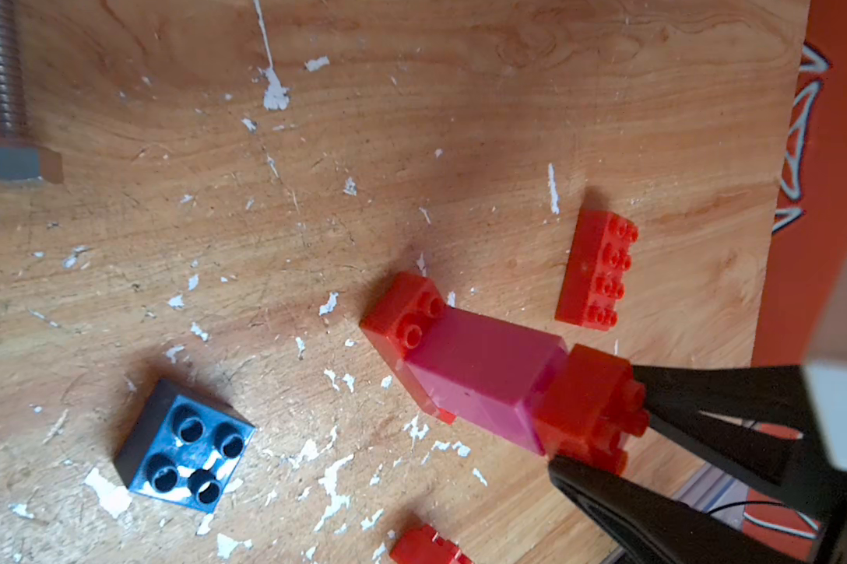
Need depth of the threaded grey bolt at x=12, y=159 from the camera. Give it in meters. 0.124
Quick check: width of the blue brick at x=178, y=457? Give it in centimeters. 3.5
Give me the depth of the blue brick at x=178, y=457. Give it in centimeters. 16.9
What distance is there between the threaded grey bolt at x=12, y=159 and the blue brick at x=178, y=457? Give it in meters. 0.091
